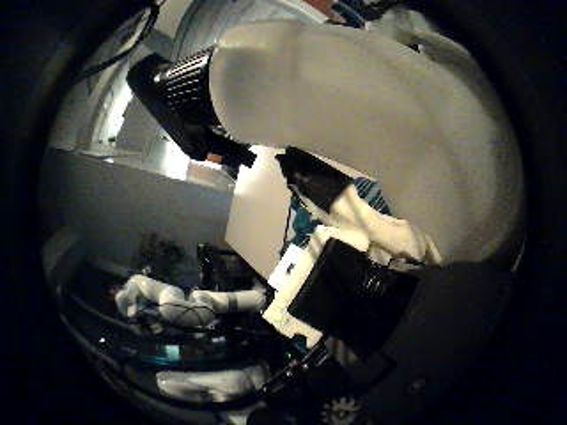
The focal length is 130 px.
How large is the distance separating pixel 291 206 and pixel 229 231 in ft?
2.679

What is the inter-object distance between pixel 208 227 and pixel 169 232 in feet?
1.944

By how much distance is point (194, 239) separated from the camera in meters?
1.742

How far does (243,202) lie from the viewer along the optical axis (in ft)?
3.080

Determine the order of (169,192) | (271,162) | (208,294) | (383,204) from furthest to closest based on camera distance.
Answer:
(169,192), (271,162), (208,294), (383,204)

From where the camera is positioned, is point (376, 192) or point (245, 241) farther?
point (245, 241)

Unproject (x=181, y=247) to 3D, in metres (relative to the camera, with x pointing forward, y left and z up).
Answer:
(1.652, 1.536, -0.549)

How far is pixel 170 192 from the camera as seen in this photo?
141.6 cm

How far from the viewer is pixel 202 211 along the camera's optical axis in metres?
1.732

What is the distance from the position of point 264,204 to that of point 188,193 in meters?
1.510

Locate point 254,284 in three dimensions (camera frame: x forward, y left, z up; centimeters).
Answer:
(61.2, 15.0, -37.2)

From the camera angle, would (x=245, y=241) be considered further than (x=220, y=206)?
No

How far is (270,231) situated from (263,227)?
0.072 metres

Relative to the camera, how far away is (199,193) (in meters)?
1.642

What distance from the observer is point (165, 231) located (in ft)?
4.827

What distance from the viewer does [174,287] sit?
37.1cm

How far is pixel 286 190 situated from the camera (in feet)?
1.752

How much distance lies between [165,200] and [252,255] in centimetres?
163.9

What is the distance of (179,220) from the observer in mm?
1567

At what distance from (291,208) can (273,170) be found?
284mm

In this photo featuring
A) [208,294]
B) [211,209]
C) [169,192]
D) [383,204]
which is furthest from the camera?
[211,209]

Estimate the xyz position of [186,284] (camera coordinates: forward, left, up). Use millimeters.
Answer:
(1727, 1621, -1234)

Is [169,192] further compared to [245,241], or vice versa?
[169,192]
